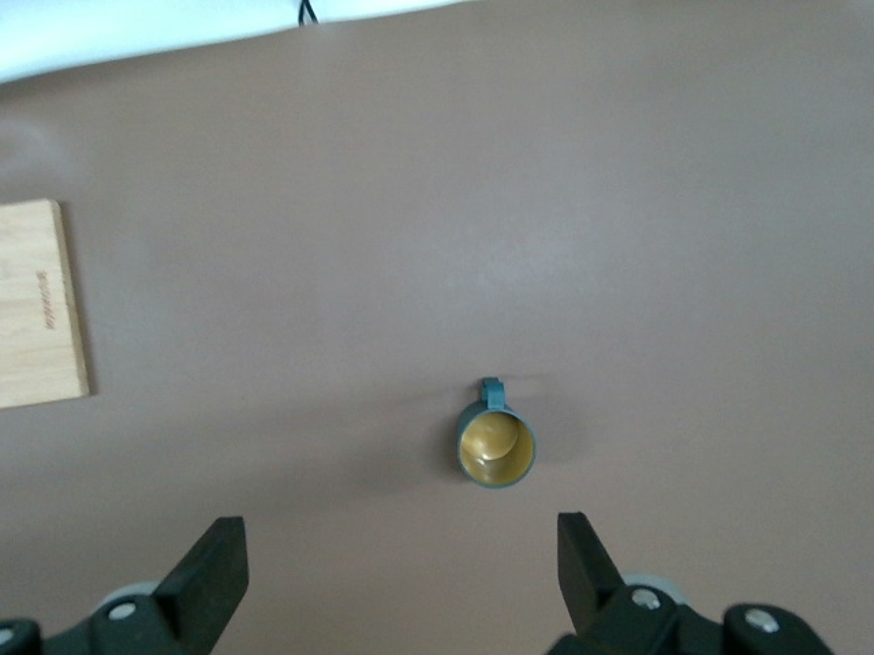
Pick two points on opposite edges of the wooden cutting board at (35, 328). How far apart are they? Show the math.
True span ≈ 23.7 cm
Opposite edges: (18, 204), (45, 401)
Span in the image = √((45 - 18)² + (401 - 204)²) = 199 px
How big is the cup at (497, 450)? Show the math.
True span ≈ 10.1 cm
Opposite edges: (469, 406), (517, 480)
Span in the image = √((517 - 469)² + (480 - 406)²) = 88 px
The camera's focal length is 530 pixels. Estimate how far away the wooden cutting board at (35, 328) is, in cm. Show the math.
Depth = focal length · true span / span in the image = 530 · 23.7 / 199 = 63.1 cm
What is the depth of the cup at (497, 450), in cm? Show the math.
Depth = focal length · true span / span in the image = 530 · 10.1 / 88 = 60.8 cm
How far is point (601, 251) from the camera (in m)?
0.630
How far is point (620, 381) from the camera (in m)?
0.636
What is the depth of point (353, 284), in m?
0.635
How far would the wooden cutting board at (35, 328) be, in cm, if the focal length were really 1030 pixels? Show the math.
Depth = focal length · true span / span in the image = 1030 · 23.7 / 199 = 122.7 cm
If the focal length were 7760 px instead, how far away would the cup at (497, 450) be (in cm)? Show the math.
Depth = focal length · true span / span in the image = 7760 · 10.1 / 88 = 890.6 cm
